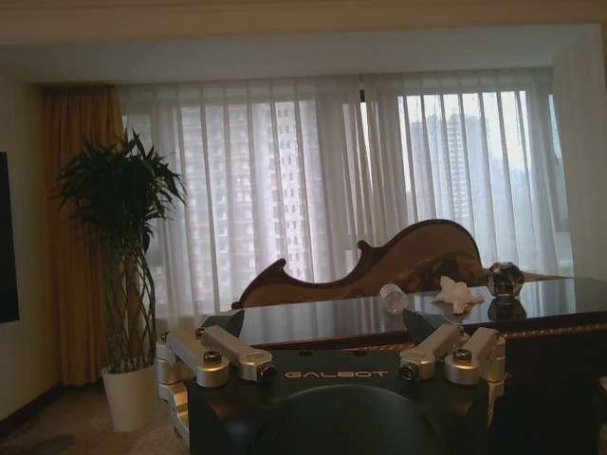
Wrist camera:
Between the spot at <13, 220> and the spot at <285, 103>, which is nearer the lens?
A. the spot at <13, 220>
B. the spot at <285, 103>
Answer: A
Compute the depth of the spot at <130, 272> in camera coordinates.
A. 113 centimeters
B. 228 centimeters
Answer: B
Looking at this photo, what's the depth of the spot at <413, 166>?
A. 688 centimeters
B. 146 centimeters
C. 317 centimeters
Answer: C
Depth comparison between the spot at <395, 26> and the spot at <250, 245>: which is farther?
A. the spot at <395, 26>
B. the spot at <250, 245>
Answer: B
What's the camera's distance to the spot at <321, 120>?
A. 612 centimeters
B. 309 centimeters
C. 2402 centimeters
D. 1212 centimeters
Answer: B
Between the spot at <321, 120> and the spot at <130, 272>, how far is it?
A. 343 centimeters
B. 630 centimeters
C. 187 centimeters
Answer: C
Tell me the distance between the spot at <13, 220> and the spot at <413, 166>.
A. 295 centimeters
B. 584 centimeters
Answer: A
